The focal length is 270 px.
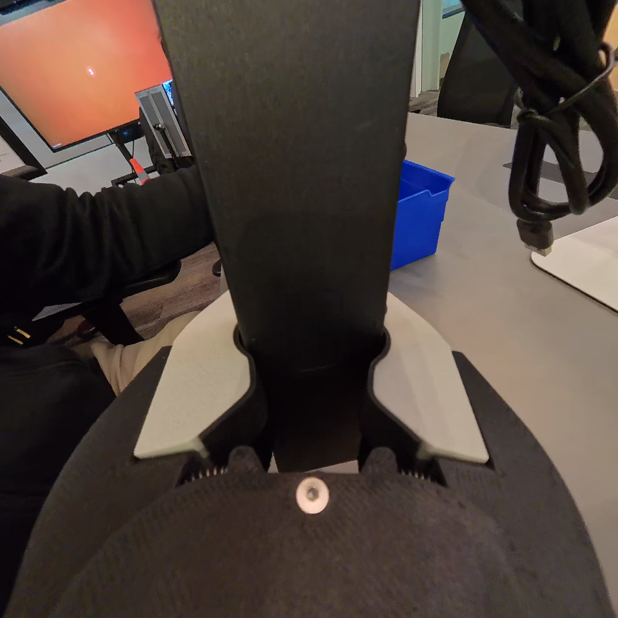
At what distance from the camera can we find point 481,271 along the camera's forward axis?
0.330 metres

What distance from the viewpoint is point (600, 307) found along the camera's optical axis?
25.5cm

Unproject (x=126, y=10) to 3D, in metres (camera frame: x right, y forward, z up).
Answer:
(-1.632, 2.441, 2.665)

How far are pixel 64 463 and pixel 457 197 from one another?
627mm

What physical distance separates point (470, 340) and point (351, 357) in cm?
23.4

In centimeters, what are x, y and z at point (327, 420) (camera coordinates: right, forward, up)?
(0.7, 10.4, -4.4)

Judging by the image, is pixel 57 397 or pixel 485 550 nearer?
pixel 485 550

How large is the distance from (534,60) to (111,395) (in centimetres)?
44.1

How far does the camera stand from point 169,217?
0.391 metres

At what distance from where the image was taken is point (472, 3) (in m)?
0.070

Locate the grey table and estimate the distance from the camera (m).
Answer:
[510,355], 0.246 m

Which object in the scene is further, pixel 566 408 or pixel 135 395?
pixel 566 408

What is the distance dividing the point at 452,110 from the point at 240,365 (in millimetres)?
1517

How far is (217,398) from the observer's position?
0.071m

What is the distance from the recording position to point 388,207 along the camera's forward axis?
0.067 m

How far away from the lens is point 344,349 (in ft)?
0.290

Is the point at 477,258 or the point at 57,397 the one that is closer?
the point at 57,397

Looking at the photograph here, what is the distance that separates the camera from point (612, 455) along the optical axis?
17.8 centimetres

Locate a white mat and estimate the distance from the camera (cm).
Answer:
(600, 265), 28.5 cm
